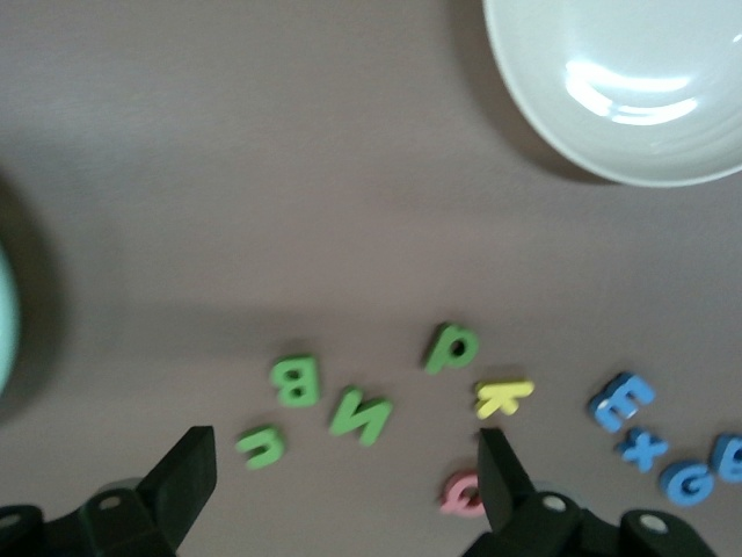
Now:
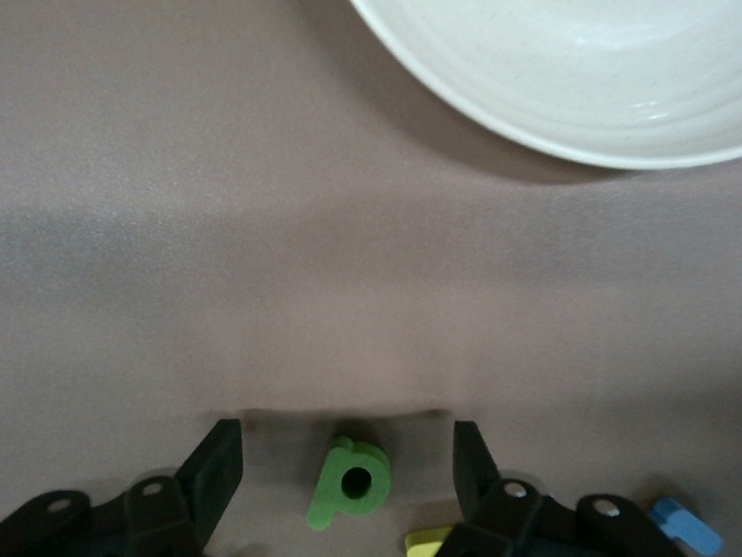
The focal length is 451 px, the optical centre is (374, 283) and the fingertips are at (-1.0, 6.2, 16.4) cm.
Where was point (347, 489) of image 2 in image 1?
[452, 352]
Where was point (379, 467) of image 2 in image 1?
[471, 340]
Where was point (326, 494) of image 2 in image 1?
[439, 354]
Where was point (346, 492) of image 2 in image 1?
[451, 354]
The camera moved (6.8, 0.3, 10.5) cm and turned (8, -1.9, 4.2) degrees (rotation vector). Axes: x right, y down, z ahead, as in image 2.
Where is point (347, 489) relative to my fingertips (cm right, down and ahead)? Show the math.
Match in image 1: (452, 352)
Lens distortion: small
Corrected for the turn = (452, 352) rotated by (-8, 1.9, -4.2) degrees = (478, 412)
Disparity in x = 478 - 347 = 131 px
Pixels from centre = 478 - 374 = 104 px
Depth = (focal length · move right - pixels from centre · move ahead) / disparity = (451 · 6.8 - 104 · 10.5) / 131 = (3066.8 - 1092) / 131 = 1974.8 / 131 = 15.1 cm
Right of the camera = (x - centre x) · depth / focal length = (347 - 374) · 15.1 / 451 = -0.9 cm
Down from the camera = (y - centre y) · depth / focal length = (489 - 283) · 15.1 / 451 = 6.9 cm
Offset = (right, down, depth) - fingertips = (-0.9, 6.9, 15.1) - (-1.0, 6.2, 16.4) = (0.1, 0.7, -1.3) cm
Between the fingers? yes
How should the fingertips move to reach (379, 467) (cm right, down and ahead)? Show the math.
Match in image 1: (471, 340)
Lens distortion: small
Corrected for the turn = (471, 340) rotated by (-8, 1.9, -4.2) degrees = (496, 398)
Disparity in x = 496 - 379 = 117 px
Pixels from centre = 496 - 374 = 122 px
Depth = (focal length · move right - pixels from centre · move ahead) / disparity = (451 · 6.8 - 122 · 10.5) / 117 = (3066.8 - 1281) / 117 = 1785.8 / 117 = 15.3 cm
Right of the camera = (x - centre x) · depth / focal length = (379 - 374) · 15.3 / 451 = 0.2 cm
Down from the camera = (y - centre y) · depth / focal length = (467 - 283) · 15.3 / 451 = 6.2 cm
Offset = (right, down, depth) - fingertips = (0.2, 6.2, 15.3) - (-1.0, 6.2, 16.4) = (1.2, 0.0, -1.1) cm
Between the fingers? yes
